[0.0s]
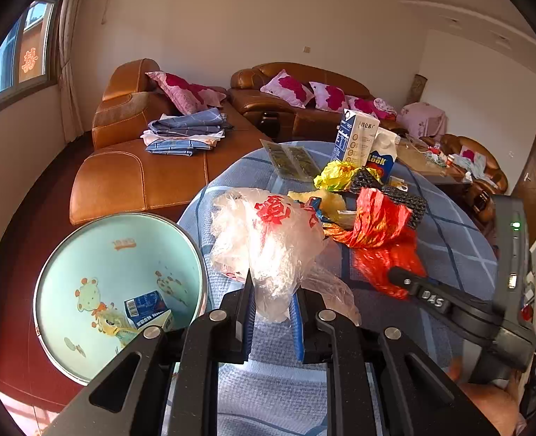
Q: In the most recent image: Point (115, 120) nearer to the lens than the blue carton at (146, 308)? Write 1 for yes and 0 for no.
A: 0
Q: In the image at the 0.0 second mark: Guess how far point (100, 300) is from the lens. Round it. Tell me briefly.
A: Point (100, 300) sits about 25 cm away.
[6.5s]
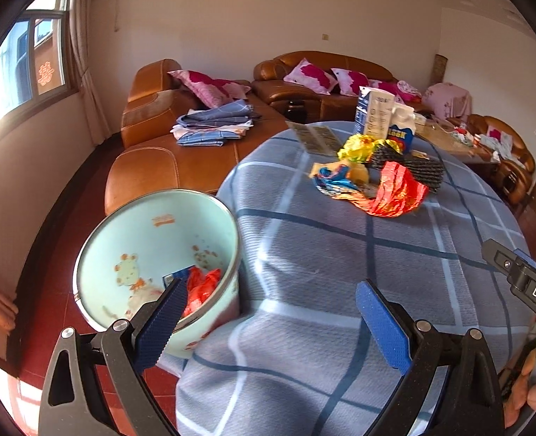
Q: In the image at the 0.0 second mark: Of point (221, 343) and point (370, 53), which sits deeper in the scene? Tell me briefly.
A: My answer is point (370, 53).
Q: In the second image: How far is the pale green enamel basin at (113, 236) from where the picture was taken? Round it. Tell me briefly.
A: Depth: 26 cm.
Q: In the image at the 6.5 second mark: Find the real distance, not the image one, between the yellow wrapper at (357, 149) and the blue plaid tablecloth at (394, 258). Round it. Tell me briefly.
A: I get 19 cm.
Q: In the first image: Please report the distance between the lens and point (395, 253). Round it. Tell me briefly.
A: About 21 cm.
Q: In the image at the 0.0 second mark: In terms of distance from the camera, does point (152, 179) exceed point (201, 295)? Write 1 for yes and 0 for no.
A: 1
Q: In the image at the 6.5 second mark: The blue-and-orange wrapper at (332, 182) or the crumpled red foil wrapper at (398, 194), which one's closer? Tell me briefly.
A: The crumpled red foil wrapper is nearer the lens.
